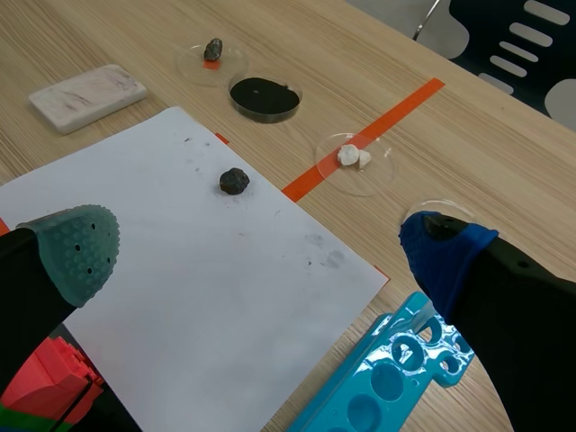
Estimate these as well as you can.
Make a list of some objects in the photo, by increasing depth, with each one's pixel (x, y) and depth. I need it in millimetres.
1. red plastic object: [52, 378]; 200 mm
2. white paper sheet: [222, 294]; 288 mm
3. dark rock: [233, 182]; 334 mm
4. white rock: [347, 155]; 378 mm
5. white rock: [364, 157]; 380 mm
6. clear glass dish: [379, 174]; 387 mm
7. clear glass dish: [278, 117]; 408 mm
8. dark rock: [213, 49]; 443 mm
9. clear glass dish: [190, 60]; 454 mm
10. black chair: [527, 47]; 931 mm

